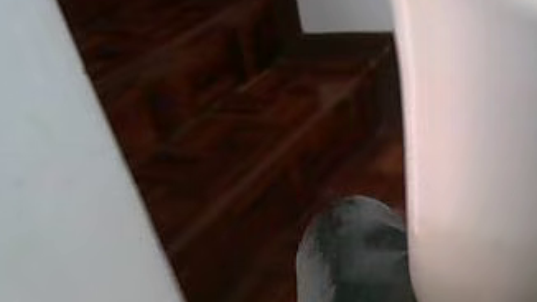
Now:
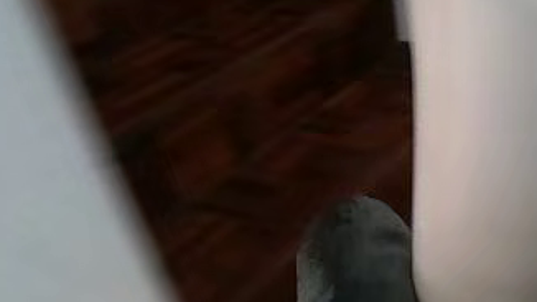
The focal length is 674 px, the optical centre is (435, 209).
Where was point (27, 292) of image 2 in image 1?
[37, 156]
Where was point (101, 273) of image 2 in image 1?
[85, 151]
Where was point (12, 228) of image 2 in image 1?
[26, 108]
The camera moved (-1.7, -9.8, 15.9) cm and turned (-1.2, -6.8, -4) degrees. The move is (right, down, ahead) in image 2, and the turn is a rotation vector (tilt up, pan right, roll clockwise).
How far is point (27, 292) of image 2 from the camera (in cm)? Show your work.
In image 1: (37, 156)
Lens distortion: small
With the camera's turn undone = (37, 156) rotated by (1.2, 6.8, 4) degrees = (142, 122)
Disparity in y = 122 − 292 = -170 px
Pixels from centre = 122 − 209 = -87 px
Depth = (focal length × move down − pixels from centre × move ahead) ÷ disparity = (674 × (-9.8) − (-87) × 15.9) ÷ (-170) = (-6605.2 − (-1383.3)) ÷ (-170) = -5221.9 ÷ (-170) = 30.7 cm
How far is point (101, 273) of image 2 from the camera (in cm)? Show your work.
In image 1: (85, 151)
Lens distortion: small
With the camera's turn undone = (85, 151) rotated by (1.2, 6.8, 4) degrees = (185, 120)
Disparity in y = 120 − 273 = -153 px
Pixels from centre = 120 − 209 = -89 px
Depth = (focal length × move down − pixels from centre × move ahead) ÷ disparity = (674 × (-9.8) − (-89) × 15.9) ÷ (-153) = (-6605.2 − (-1415.1)) ÷ (-153) = -5190.1 ÷ (-153) = 33.9 cm
